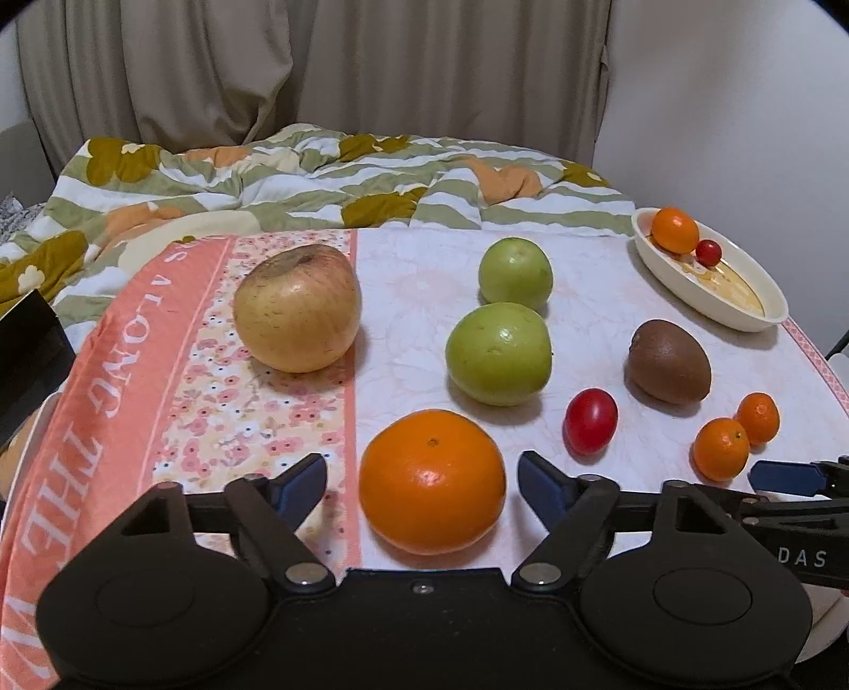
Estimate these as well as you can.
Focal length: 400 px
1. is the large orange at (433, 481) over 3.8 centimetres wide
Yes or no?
yes
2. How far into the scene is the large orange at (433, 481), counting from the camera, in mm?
Maybe 124 millimetres.
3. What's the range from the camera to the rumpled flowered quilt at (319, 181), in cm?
That's 82.5 centimetres.
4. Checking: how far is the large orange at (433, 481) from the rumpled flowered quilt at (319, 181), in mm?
881 millimetres
